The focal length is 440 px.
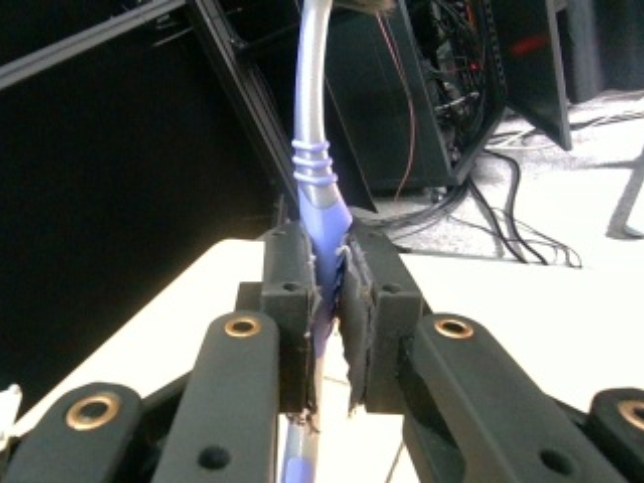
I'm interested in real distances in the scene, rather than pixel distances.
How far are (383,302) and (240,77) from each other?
1.36m

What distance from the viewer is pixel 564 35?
5.780ft

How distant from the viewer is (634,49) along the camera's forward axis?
1.73m

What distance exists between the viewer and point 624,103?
1.79 meters

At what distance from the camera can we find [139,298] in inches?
46.98

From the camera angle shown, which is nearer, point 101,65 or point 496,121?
point 101,65

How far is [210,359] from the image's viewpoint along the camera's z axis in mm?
63

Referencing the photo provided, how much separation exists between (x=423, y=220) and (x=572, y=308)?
134.6cm

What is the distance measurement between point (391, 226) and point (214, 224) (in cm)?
67.2

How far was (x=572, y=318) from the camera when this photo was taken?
30.9 cm

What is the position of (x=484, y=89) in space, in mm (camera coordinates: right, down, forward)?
(638, -604, 1802)

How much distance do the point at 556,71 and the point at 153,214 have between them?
1.32 meters

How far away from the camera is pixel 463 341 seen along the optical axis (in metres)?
0.07

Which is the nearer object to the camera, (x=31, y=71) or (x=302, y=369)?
(x=302, y=369)

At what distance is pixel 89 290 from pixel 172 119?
536 mm

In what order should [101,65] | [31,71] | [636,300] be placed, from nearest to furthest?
[636,300] → [31,71] → [101,65]

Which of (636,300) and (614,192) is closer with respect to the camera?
(636,300)

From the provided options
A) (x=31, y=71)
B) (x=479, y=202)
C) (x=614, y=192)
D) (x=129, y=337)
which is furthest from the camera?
(x=479, y=202)

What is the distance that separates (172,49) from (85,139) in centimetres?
38.3

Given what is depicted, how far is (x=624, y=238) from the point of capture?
1.23 metres

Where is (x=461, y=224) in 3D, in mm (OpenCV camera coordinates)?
(470, -58, 1538)

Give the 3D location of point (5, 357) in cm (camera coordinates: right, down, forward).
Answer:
(-73.3, 26.9, 94.0)

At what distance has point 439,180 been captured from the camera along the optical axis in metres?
1.63
